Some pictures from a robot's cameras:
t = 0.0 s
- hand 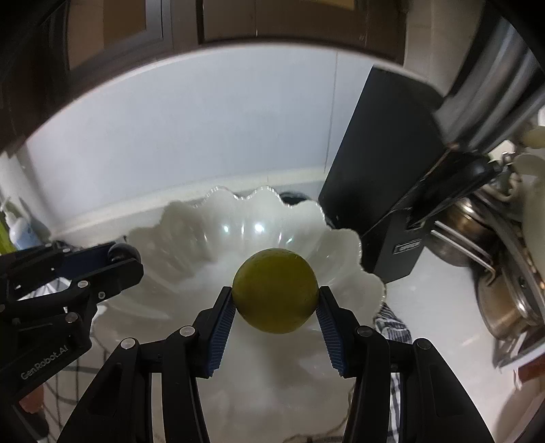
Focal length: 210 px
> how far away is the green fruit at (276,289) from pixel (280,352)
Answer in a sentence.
I get 5.1 in.
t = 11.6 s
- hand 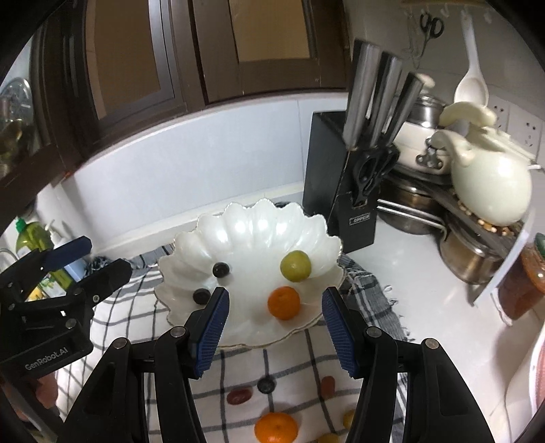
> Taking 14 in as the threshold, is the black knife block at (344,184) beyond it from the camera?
nope
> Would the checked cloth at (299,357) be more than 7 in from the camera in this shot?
yep
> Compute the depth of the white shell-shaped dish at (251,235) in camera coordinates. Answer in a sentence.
Its depth is about 15.8 in.
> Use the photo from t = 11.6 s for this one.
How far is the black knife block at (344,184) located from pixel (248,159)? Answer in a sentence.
I get 8.4 in.
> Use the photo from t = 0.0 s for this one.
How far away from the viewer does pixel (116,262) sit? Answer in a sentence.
That's 4.5 in.
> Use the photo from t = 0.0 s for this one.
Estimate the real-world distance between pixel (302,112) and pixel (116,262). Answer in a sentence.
It's about 10.7 in.
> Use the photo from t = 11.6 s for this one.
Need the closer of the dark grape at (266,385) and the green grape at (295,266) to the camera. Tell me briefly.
The dark grape.
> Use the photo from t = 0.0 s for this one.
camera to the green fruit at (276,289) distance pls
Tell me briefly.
Maybe 3.8 in.
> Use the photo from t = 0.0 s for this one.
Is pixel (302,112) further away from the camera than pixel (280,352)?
yep
